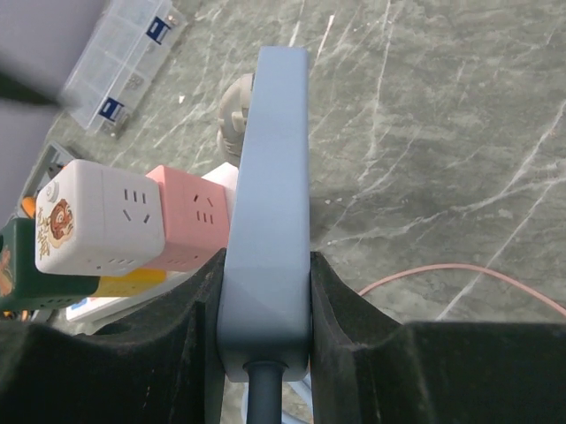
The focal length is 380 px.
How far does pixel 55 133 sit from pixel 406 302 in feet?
2.076

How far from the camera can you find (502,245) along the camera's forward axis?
0.247 meters

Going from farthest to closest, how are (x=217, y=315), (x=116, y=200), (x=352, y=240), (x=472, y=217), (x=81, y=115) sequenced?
(x=81, y=115), (x=352, y=240), (x=472, y=217), (x=116, y=200), (x=217, y=315)

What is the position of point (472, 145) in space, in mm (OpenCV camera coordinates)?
(136, -48, 273)

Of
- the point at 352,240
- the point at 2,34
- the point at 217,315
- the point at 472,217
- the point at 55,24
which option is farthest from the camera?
the point at 55,24

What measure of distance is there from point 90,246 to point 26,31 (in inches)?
23.81

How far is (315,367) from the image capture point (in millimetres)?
106

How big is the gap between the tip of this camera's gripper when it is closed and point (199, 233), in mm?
136

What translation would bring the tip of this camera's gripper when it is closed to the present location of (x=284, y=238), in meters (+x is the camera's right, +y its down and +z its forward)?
(0.005, -0.009, -0.024)

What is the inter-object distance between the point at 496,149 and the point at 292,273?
215 mm

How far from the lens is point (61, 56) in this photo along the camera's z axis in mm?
672

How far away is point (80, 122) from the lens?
0.511 metres

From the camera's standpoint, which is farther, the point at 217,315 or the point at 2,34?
the point at 2,34

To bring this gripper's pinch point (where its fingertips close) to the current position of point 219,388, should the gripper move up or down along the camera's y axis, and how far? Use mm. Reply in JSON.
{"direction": "down", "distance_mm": 36}

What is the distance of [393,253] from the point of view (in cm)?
28.4

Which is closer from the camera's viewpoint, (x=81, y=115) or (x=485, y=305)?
(x=485, y=305)

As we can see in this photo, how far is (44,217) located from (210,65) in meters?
0.299

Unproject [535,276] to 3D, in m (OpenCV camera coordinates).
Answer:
(0.155, 0.040, 0.232)

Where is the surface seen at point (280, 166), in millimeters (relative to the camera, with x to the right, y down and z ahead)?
(-1, -17, 148)

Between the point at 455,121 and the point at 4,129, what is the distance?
688 millimetres

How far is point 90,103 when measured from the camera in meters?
0.510

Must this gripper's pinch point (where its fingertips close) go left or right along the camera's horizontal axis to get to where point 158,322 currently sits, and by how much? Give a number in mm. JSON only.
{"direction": "left", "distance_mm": 21}

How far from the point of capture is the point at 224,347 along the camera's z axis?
0.107 meters

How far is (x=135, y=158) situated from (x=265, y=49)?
342 millimetres

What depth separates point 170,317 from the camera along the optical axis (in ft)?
0.270

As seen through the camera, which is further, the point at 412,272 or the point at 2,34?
the point at 2,34

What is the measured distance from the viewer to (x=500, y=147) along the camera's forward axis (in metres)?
0.262
